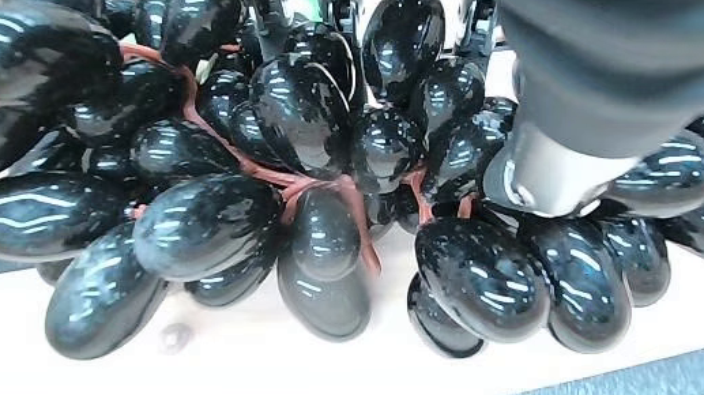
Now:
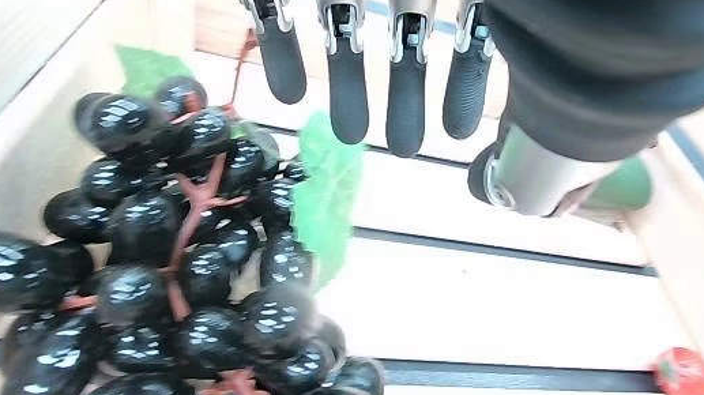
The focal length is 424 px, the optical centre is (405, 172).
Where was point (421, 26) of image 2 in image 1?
moved
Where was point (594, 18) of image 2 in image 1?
on the gripper
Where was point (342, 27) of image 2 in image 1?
moved
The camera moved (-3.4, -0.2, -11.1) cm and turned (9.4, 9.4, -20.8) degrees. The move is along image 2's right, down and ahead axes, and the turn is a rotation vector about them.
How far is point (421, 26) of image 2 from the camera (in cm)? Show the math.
In image 1: it moved, so can't triangulate
Estimated depth ≈ 12.7 cm
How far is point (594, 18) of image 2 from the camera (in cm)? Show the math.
In image 1: it moves with the camera, so can't triangulate
Estimated depth ≈ 5.0 cm
